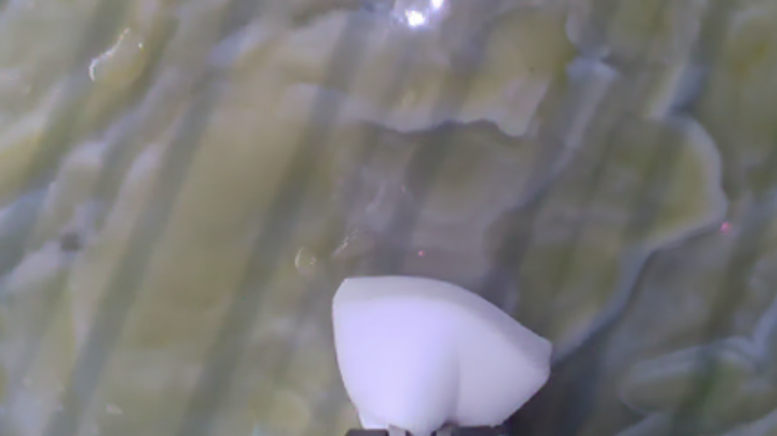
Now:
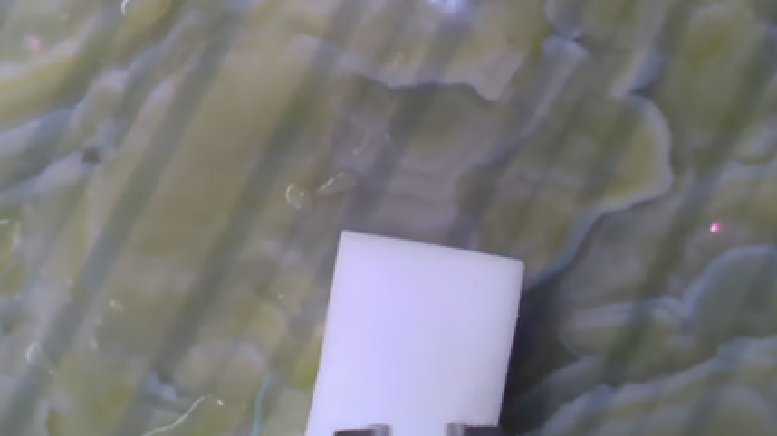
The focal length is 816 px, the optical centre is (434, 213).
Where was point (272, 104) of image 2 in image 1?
[271, 163]
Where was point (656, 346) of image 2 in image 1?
[728, 392]
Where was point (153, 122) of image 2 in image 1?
[137, 197]
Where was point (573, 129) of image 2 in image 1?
[610, 159]
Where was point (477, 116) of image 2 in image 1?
[502, 155]
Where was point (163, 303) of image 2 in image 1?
[168, 402]
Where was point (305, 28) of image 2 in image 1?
[300, 75]
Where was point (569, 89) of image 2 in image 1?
[602, 115]
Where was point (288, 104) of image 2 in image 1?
[289, 162]
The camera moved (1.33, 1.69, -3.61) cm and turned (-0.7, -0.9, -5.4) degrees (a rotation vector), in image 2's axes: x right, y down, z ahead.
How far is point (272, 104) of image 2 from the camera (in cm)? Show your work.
In image 1: (271, 163)
Lens distortion: small
Without the rotation = (271, 163) rotated by (0.7, 0.9, 5.4) degrees = (290, 139)
Disparity in y = 139 − 104 = 35 px
Pixels from centre = 139 − 213 = -74 px
Depth = (focal length × move down − pixels from centre × move ahead) ÷ disparity = (816 × 1.69 − (-74) × (-3.61)) ÷ 35 = (1379.04 − 267.14) ÷ 35 = 1111.9 ÷ 35 = 31.8 cm
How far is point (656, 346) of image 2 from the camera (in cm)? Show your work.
In image 1: (728, 392)
Lens distortion: small
Without the rotation = (728, 392) rotated by (0.7, 0.9, 5.4) degrees = (724, 410)
Disparity in x = 724 − 656 = 68 px
Pixels from centre = 724 − 434 = 290 px
Depth = (focal length × move right − pixels from centre × move ahead) ÷ disparity = (816 × 1.33 − 290 × (-3.61)) ÷ 68 = (1085.28 − (-1046.9)) ÷ 68 = 2132.18 ÷ 68 = 31.4 cm
